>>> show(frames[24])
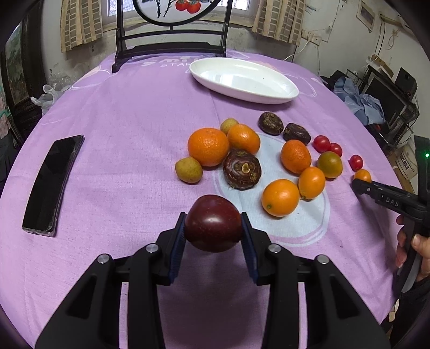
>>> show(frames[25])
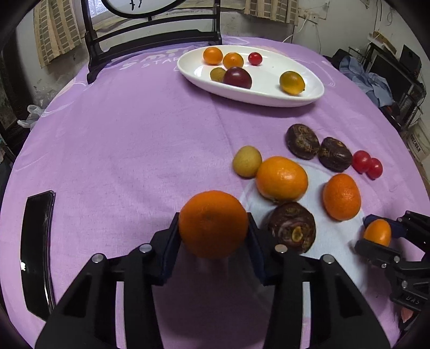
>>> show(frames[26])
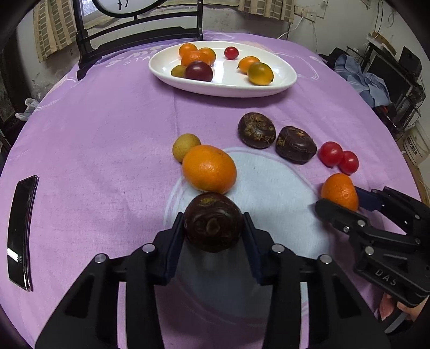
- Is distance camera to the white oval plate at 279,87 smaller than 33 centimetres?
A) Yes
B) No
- A)
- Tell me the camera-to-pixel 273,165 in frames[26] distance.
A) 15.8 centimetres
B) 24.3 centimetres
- A)
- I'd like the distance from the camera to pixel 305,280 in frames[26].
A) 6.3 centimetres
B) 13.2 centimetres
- A)
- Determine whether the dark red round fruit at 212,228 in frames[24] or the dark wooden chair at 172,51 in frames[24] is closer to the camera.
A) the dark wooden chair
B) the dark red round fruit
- B)
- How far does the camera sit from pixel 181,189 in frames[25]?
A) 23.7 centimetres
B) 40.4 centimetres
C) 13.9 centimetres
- C)
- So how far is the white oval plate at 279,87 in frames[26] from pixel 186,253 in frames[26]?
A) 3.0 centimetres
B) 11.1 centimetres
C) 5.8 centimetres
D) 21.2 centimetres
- D)
